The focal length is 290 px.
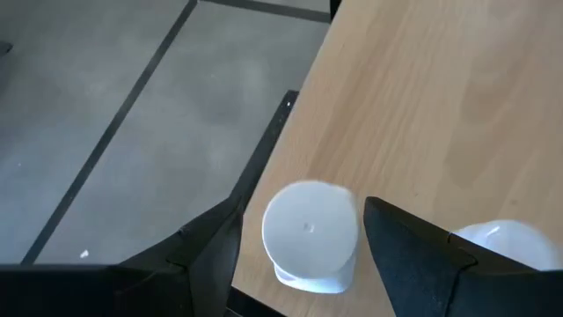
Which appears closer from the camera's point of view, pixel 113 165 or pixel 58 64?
pixel 113 165

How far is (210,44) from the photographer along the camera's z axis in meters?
1.64

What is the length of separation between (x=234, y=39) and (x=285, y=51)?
1.083 ft

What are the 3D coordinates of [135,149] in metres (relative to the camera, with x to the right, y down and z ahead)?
(-0.781, -0.063, 1.502)

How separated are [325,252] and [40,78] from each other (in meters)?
2.45

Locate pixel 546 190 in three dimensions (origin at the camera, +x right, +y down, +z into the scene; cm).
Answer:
(16.0, 1.8, 17.1)

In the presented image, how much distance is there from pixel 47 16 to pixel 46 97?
759mm

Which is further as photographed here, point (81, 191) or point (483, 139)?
point (81, 191)

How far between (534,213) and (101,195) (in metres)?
1.69

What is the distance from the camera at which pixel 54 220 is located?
1.46 metres

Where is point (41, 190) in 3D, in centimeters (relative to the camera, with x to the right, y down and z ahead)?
(-132.7, 16.2, 154.7)

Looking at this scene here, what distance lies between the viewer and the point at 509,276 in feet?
0.16

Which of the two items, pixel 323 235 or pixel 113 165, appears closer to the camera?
pixel 323 235

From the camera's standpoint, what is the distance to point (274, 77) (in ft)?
4.80

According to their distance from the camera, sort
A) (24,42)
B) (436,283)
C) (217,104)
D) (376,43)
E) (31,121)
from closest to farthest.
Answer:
(436,283) → (376,43) → (217,104) → (31,121) → (24,42)

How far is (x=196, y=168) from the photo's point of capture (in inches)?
54.32

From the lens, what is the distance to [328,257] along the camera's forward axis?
10.7 centimetres

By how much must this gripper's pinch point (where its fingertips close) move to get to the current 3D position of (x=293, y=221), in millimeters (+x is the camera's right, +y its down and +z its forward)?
(-6, 5, 5)

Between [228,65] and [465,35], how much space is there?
1474 millimetres

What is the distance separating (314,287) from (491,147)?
15.3 cm

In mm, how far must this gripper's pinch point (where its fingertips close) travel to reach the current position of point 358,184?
97

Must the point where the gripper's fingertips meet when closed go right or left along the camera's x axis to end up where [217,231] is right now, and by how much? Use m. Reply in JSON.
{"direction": "left", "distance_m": 0.027}

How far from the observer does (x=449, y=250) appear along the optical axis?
6.6cm

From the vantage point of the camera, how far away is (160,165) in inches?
56.46

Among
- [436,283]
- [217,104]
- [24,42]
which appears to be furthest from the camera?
[24,42]

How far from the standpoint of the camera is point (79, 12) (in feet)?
6.58

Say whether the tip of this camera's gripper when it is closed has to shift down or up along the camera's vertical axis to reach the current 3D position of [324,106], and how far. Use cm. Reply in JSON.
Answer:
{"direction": "up", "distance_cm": 6.2}
